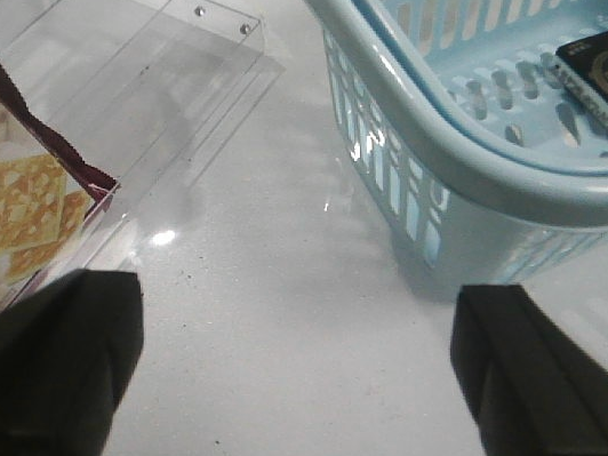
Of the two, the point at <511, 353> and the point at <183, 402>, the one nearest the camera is the point at <511, 353>.
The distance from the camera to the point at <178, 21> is 47.2 cm.
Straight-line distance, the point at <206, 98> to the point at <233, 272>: 15.0 cm.
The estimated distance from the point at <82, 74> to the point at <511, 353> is 44.2 cm.
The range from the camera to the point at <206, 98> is 43.1 cm.
